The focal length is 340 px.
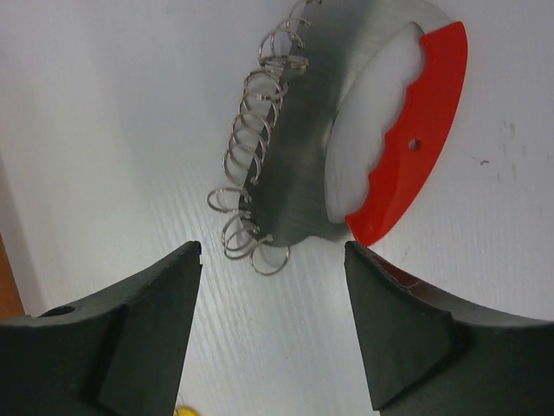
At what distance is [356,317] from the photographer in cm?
13.0

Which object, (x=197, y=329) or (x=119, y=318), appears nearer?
(x=119, y=318)

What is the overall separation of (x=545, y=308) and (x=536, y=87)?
0.395ft

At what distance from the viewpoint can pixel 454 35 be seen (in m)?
0.163

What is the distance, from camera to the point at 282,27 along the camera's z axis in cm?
17.3

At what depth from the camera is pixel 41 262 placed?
0.208 meters

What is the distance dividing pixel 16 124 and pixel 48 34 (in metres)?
0.054

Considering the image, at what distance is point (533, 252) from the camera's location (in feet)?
0.602

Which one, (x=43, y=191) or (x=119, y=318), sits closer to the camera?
(x=119, y=318)

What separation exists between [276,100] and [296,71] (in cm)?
1.8

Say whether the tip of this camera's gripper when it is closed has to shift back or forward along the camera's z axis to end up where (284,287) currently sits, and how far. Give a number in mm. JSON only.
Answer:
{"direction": "forward", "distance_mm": 49}

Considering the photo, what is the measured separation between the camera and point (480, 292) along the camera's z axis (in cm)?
19.0

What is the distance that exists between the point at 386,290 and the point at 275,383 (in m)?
0.149

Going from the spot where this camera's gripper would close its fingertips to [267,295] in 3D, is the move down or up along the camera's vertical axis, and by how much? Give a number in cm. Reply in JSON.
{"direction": "down", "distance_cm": 3.4}

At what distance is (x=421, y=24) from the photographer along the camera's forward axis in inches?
6.57

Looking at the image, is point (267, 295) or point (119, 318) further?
point (267, 295)

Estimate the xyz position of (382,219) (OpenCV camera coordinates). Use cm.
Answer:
(5.8, 0.6, 18.6)

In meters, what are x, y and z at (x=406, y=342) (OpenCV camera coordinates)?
(0.031, 0.032, 0.080)

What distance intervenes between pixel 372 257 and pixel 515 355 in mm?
72

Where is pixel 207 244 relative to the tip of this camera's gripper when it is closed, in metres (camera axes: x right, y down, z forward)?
(-0.039, 0.004, 0.048)

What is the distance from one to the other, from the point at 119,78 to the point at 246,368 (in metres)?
0.186

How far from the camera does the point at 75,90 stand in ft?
0.614

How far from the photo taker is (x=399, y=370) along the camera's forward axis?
0.278 ft

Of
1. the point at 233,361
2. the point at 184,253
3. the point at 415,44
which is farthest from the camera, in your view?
the point at 233,361

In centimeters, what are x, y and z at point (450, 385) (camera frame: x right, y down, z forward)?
(3.3, 3.3, 6.3)

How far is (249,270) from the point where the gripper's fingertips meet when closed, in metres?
0.054

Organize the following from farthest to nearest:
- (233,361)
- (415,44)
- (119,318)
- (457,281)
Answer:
(233,361), (457,281), (415,44), (119,318)
